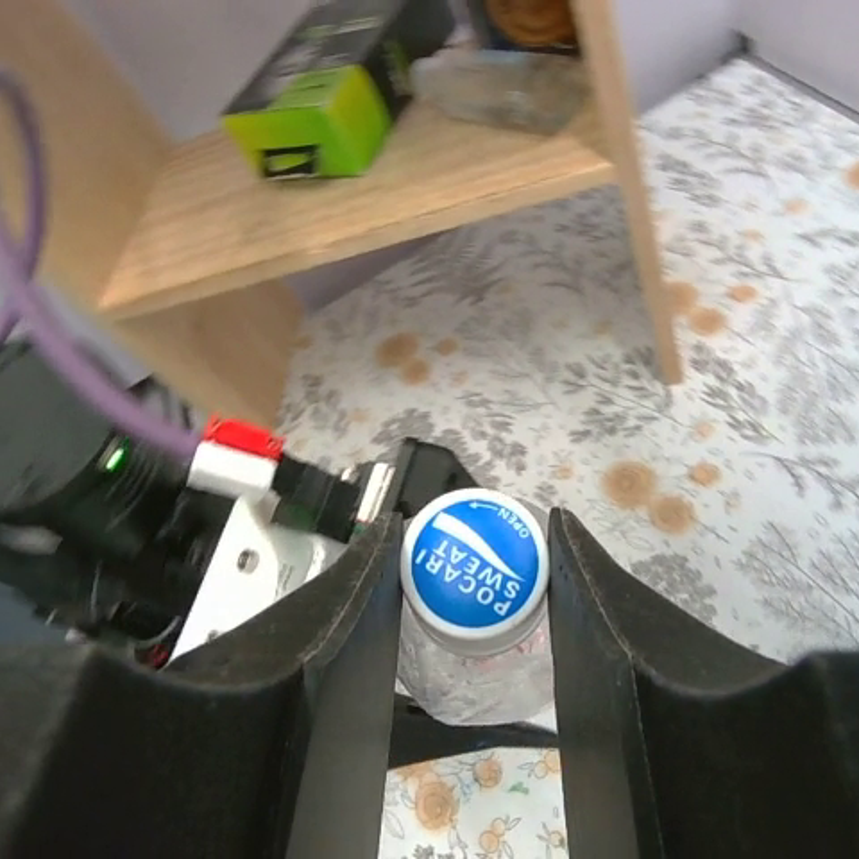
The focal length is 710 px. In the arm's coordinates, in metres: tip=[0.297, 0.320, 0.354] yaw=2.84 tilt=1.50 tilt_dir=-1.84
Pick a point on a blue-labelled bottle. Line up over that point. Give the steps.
Blue-labelled bottle: at (473, 564)
Spot straight below the gripper: (674, 788)
Error right in the picture ≈ 0.008 m (as if seen from straight overhead; perspective puts the point's pixel left of the landing spot)
Error up in the picture ≈ -0.020 m (as if seen from straight overhead; perspective puts the point's pixel above the landing spot)
Picture right, in the arm's axes = (cos(yaw), sin(yaw)) = (cos(2.84), sin(2.84)) = (-0.955, 0.297)
Picture up, in the arm's axes = (-sin(yaw), cos(yaw)) = (-0.297, -0.955)
Move = error right × picture right + error up × picture up = 0.008 × (-0.955, 0.297) + (-0.020) × (-0.297, -0.955) = (-0.002, 0.021) m
New position = tip + move = (0.297, 0.320) + (-0.002, 0.021) = (0.295, 0.341) m
Distance to move = √((-0.002)² + 0.021²) = 0.021 m
Lined up before the move (within 0.02 m)? 0.021 ≥ 0.02, so no
